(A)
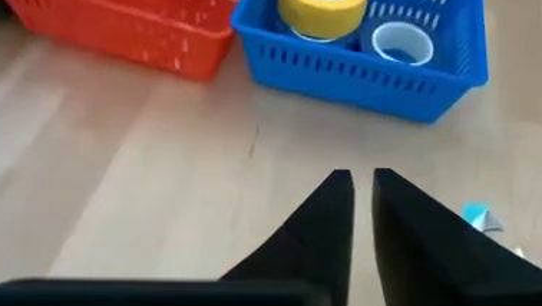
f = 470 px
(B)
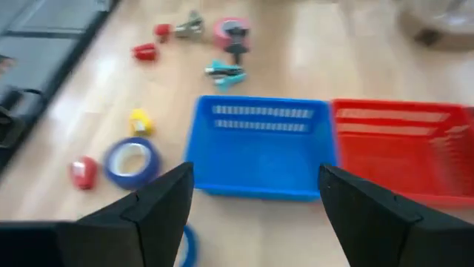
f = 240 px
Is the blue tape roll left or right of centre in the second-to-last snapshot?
Right.
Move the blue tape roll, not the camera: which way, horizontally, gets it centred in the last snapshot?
Right.
